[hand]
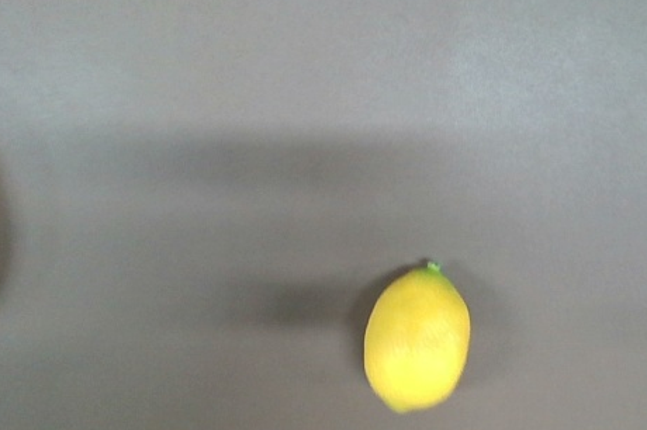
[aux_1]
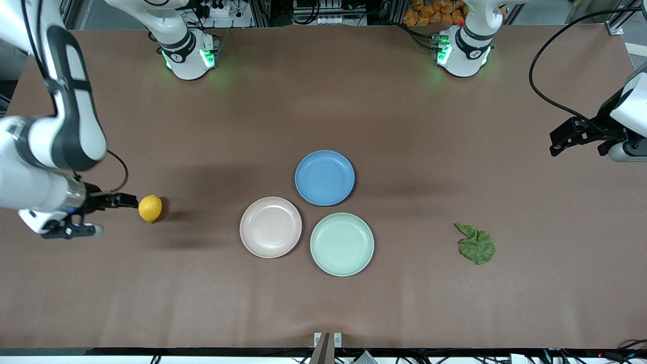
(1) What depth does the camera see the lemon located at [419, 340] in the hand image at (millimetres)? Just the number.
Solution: 278
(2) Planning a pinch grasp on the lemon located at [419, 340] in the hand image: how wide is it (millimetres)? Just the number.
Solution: 56
